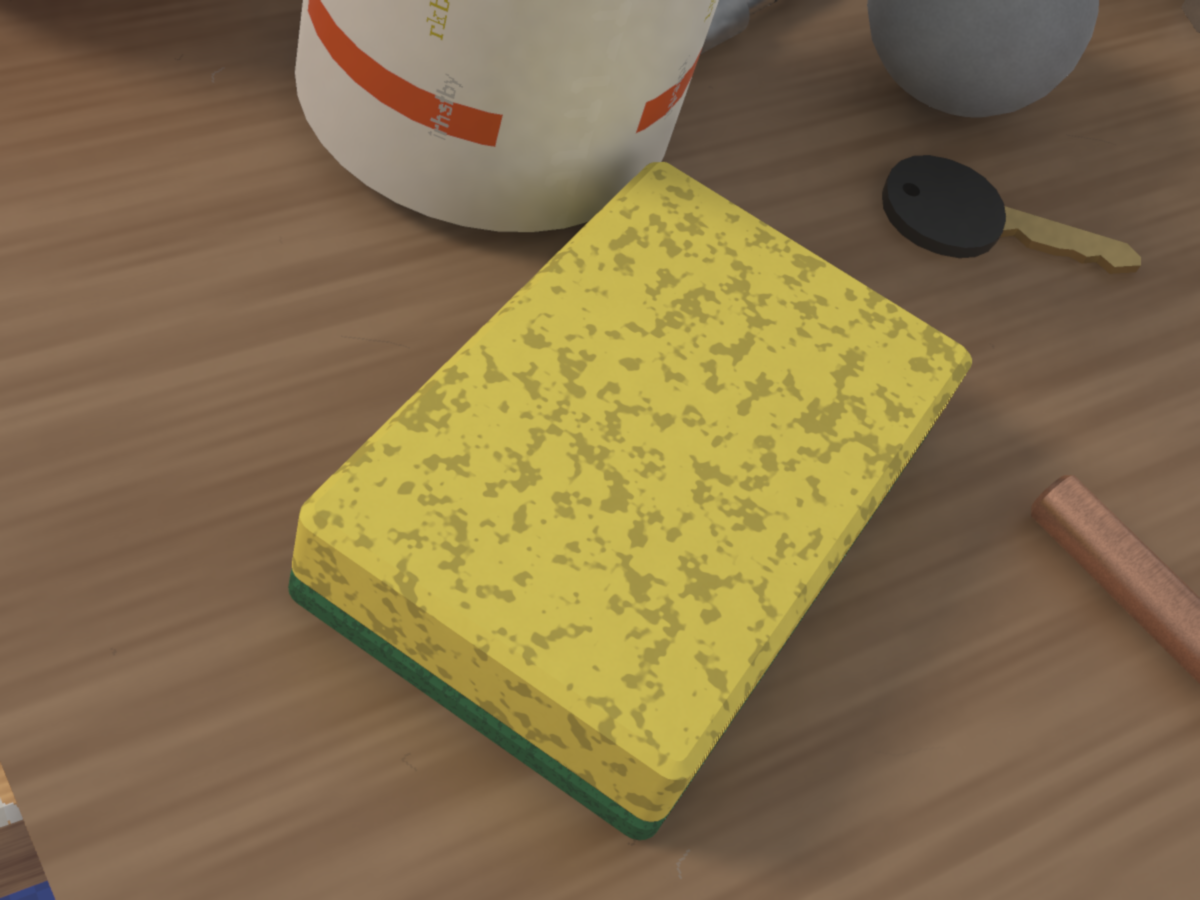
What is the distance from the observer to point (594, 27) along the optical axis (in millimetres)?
287

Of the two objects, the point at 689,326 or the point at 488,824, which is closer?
the point at 488,824

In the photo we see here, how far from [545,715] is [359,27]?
0.128 m

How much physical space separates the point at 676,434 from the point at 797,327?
0.036m

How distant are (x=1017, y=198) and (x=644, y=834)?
0.183 metres

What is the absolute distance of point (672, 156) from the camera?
35.7 centimetres

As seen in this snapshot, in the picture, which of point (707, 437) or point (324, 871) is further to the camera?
point (707, 437)

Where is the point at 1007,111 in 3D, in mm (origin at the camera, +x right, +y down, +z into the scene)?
(89, -74, 372)

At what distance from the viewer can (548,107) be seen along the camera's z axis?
0.300 metres

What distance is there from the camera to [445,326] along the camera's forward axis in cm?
31.5

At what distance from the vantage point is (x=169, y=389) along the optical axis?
0.961 feet

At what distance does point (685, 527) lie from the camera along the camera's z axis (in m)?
0.270

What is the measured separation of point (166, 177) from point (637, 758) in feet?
0.495

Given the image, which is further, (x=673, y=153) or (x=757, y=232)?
(x=673, y=153)

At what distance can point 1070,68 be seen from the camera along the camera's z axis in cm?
36.7

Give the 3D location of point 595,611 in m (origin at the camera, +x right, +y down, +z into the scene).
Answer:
(-0.001, 0.024, 0.256)

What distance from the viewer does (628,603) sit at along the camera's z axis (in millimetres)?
259

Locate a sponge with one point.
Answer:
[626, 491]
